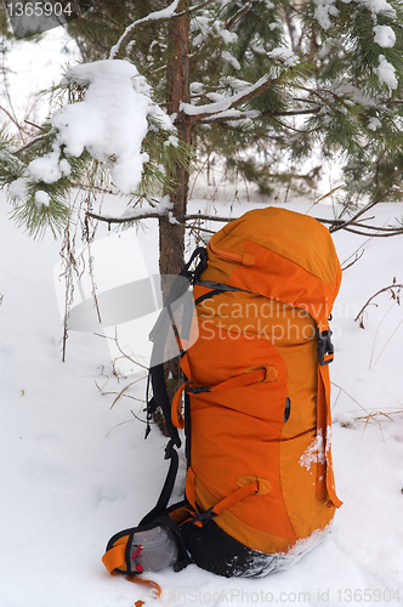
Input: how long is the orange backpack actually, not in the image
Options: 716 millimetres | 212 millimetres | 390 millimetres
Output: 716 millimetres
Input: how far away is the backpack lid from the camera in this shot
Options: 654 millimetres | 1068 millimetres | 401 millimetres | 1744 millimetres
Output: 1068 millimetres
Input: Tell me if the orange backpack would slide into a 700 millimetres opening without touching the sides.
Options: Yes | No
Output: Yes
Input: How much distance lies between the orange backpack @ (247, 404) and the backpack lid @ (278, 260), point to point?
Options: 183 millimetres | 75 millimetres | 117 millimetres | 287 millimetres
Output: 287 millimetres
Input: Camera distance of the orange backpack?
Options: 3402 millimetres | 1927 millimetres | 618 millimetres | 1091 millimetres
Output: 1091 millimetres
